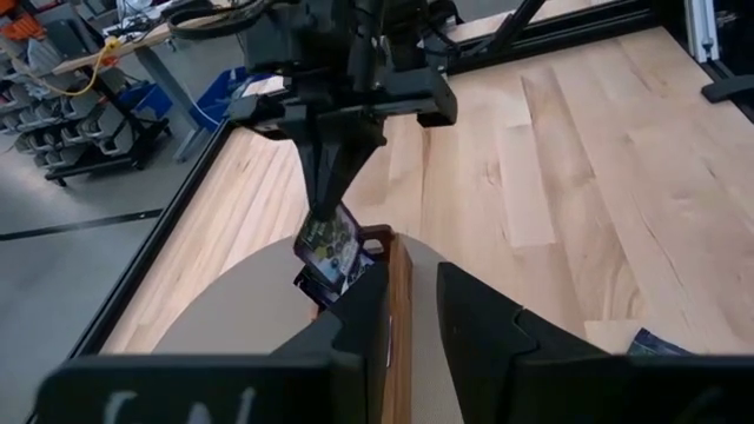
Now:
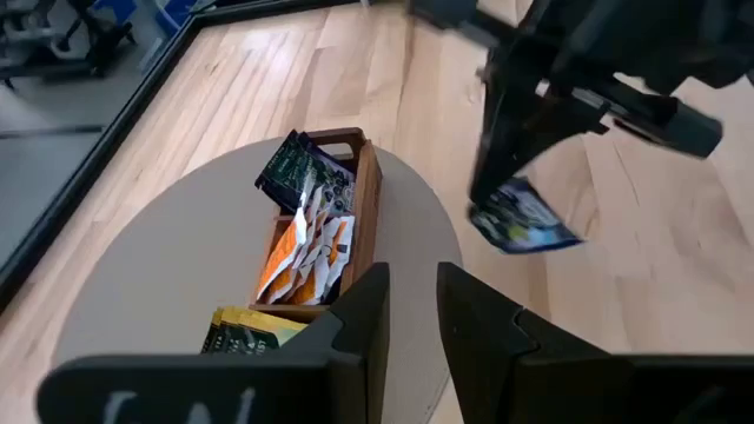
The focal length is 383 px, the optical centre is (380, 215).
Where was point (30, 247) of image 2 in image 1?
[80, 354]
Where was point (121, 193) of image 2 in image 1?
[164, 294]
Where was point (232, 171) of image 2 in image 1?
[268, 266]
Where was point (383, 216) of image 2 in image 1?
[417, 306]
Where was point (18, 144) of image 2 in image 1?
[67, 236]
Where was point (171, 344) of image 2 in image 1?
out of view
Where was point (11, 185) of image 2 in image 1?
[58, 275]
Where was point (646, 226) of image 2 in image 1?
[691, 304]
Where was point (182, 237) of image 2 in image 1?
[222, 337]
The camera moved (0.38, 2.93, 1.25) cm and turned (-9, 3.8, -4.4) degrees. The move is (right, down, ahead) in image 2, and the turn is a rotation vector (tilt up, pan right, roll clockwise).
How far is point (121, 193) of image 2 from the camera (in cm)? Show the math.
In image 1: (164, 294)
Lens distortion: small
Without the rotation = (164, 294) rotated by (9, -3.8, 4.4) degrees = (130, 217)
Parallax in y = 217 - 193 = 24 px
Pixels from centre = 217 - 215 = 2 px
Depth = (focal length · move down - pixels from centre · move ahead) / parallax = (383 · 2.93 - 2 · 1.25) / 24 = (1122.19 - 2.5) / 24 = 1119.69 / 24 = 46.7 cm
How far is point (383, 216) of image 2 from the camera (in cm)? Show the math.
In image 1: (417, 306)
Lens distortion: small
Without the rotation = (417, 306) rotated by (9, -3.8, 4.4) degrees = (386, 246)
Parallax in y = 246 - 216 = 30 px
Pixels from centre = 246 - 215 = 31 px
Depth = (focal length · move down - pixels from centre · move ahead) / parallax = (383 · 2.93 - 31 · 1.25) / 30 = (1122.19 - 38.75) / 30 = 1083.44 / 30 = 36.1 cm
